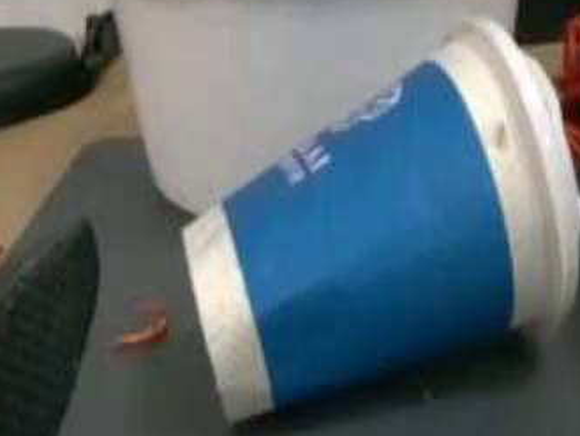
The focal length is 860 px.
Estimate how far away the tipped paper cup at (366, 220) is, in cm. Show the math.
Physical span ≈ 12.3 cm
Opposite edges: (188, 274), (572, 160)
Span in the image = √((572 - 188)² + (274 - 160)²) = 401 px
Distance from the camera = focal length · physical span / span in the image = 860 · 12.3 / 401 = 26.4 cm
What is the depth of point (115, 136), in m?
0.535
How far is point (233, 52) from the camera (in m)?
0.363
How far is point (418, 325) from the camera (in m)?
0.272
